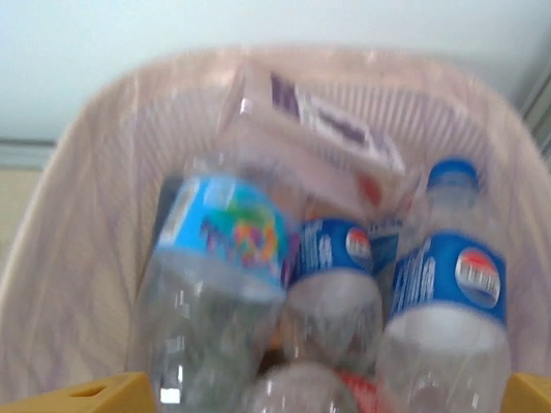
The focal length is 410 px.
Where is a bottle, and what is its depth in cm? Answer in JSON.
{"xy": [444, 353], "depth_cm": 18.2}
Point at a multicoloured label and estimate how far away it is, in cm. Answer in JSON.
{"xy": [223, 217], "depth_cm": 18.7}
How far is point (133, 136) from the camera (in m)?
0.256
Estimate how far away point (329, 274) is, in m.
0.235
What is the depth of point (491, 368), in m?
0.180
